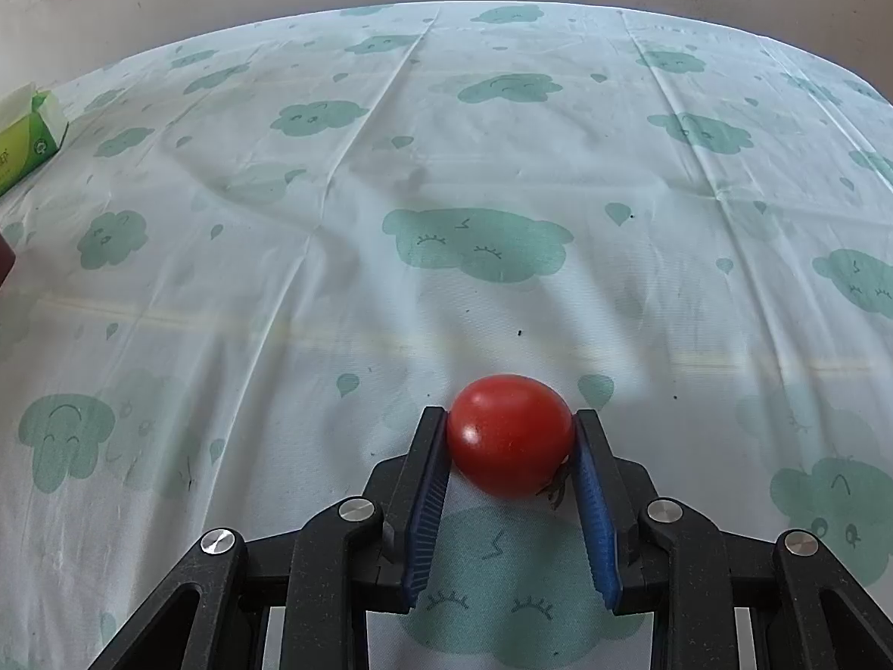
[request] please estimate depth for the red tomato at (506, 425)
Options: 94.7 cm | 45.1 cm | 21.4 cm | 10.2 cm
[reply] 10.2 cm
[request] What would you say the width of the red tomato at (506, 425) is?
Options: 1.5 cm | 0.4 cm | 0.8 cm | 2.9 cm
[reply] 2.9 cm
